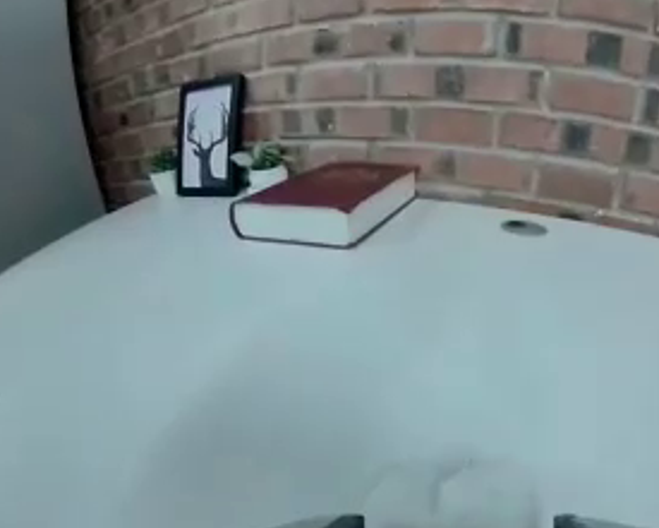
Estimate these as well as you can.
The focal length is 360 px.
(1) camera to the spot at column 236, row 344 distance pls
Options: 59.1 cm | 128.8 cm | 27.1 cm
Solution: 27.1 cm
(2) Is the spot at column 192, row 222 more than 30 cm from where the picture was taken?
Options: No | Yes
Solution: Yes
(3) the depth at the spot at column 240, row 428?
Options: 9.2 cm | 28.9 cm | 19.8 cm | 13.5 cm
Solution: 19.8 cm
